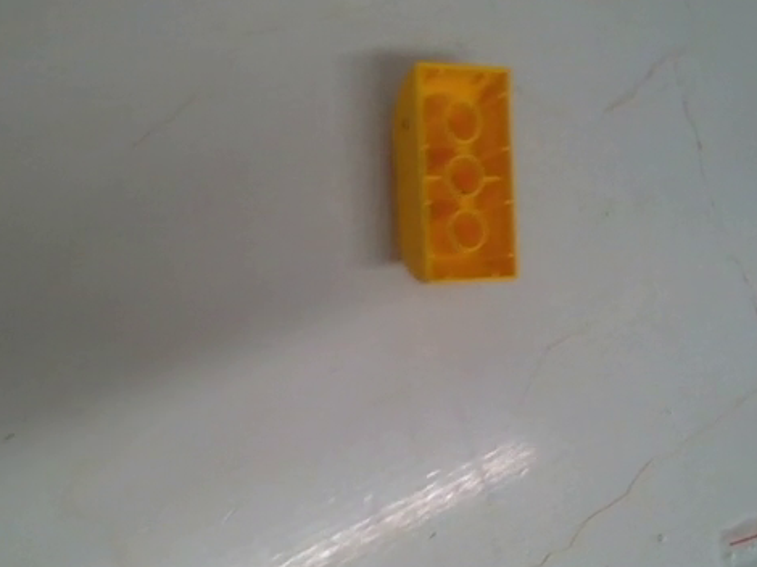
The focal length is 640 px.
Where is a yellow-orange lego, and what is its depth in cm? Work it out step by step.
Position in the image: (453, 157)
Endpoints: (449, 65), (458, 279)
Size in pixels = sqrt((458 - 449)^2 + (279 - 65)^2) = 214 px
Actual size ≈ 6.2 cm
Distance = focal length * actual size / size in pixels = 640 * 6.2 / 214 = 18.5 cm
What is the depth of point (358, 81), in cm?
19.8
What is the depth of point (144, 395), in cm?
18.5
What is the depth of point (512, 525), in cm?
22.8
